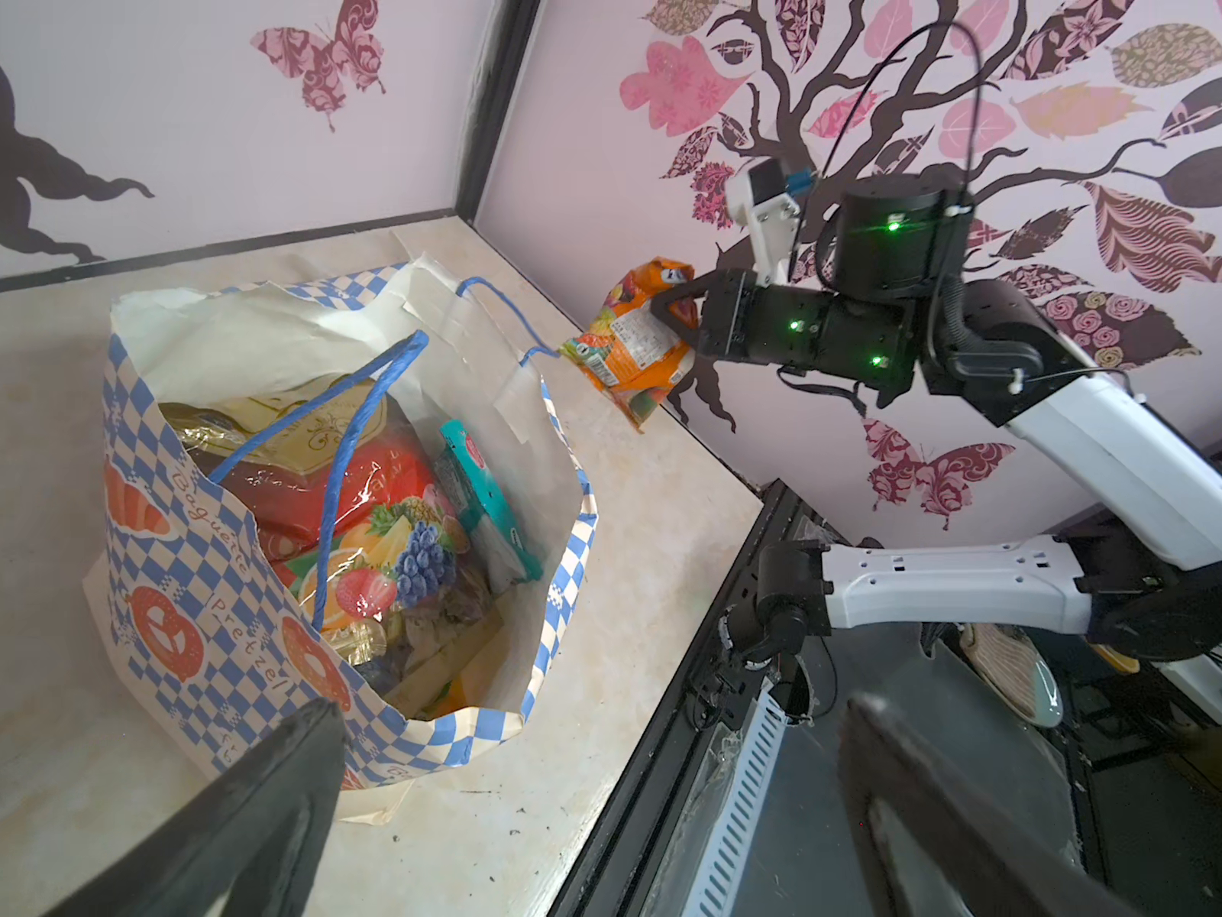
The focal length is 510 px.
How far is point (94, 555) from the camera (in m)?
0.39
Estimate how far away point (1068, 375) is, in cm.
31.6
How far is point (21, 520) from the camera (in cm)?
38.3
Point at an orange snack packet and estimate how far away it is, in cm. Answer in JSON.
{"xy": [631, 354], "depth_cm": 45.7}
